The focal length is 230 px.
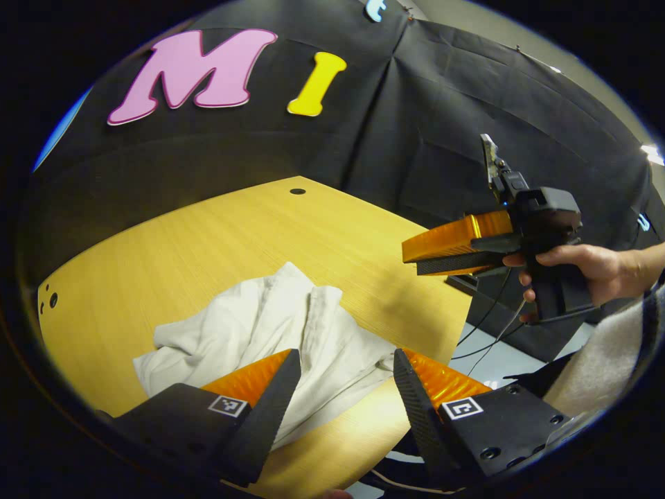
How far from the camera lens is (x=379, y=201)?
1070 millimetres

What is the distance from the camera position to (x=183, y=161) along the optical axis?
425mm

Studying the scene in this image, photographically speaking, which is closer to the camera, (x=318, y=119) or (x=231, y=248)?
(x=231, y=248)

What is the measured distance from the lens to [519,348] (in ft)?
3.31

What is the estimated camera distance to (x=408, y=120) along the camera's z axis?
0.81 m

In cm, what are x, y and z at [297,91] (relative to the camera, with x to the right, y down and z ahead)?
(-12.2, -55.4, 51.8)

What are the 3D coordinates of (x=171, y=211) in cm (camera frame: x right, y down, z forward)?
(-47.0, -12.5, 51.2)

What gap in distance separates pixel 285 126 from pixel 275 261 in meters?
0.50

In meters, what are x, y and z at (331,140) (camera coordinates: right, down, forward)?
(-0.013, -0.516, 0.823)

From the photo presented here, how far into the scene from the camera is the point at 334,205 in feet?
2.33

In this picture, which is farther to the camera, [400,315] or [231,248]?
[231,248]

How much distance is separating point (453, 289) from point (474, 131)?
2.614ft

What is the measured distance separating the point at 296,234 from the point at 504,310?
3.829 feet

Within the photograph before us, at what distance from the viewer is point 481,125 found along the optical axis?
67.1 cm

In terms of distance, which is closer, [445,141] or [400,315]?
[400,315]

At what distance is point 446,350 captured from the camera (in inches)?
11.75

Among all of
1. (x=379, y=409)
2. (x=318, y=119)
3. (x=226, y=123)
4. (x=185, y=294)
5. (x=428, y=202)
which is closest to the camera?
(x=379, y=409)

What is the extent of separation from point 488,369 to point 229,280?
142.7cm

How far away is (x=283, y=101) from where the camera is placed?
0.52 metres

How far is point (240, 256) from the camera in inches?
17.03

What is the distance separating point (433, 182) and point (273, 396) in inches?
40.34

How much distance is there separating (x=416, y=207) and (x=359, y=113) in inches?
22.40

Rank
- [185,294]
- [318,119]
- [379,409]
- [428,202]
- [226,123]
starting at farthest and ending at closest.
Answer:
[428,202], [318,119], [226,123], [185,294], [379,409]
